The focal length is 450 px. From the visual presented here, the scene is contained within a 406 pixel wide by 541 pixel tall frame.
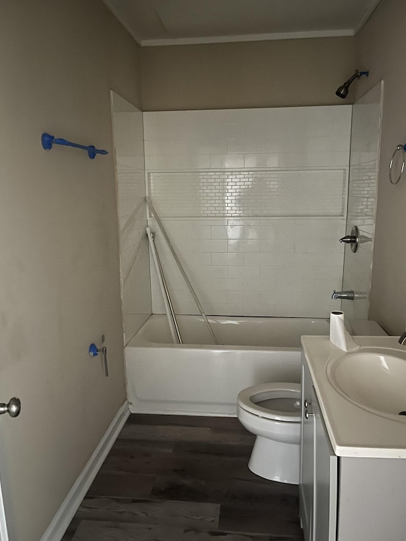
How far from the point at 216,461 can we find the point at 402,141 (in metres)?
1.92

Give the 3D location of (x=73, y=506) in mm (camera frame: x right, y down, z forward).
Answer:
(-609, 1108, 2113)

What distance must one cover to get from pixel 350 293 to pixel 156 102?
1.99 meters

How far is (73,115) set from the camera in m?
2.11

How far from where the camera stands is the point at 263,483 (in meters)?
2.30

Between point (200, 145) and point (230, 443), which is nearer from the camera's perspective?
point (230, 443)

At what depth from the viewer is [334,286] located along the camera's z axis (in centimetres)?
344

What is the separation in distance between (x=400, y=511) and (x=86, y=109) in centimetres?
212

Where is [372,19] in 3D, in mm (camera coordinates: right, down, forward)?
(1023, -1514, 2692)

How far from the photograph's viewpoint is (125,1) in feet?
8.52

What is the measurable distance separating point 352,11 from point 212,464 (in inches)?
112

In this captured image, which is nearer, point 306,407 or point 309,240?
point 306,407

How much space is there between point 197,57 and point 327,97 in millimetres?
993

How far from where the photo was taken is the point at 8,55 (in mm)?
1578

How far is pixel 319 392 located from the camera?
134 centimetres

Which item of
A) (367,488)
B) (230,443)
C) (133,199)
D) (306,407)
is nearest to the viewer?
(367,488)

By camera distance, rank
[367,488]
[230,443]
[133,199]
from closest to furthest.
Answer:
1. [367,488]
2. [230,443]
3. [133,199]

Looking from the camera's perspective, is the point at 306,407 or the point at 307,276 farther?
the point at 307,276

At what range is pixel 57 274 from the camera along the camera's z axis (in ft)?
6.48

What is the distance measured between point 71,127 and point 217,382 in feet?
5.83

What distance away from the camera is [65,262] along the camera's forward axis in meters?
2.06

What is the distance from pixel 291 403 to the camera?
7.99ft

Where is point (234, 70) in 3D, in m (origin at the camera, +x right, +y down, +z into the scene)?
(0.23, -1.46, 3.27)
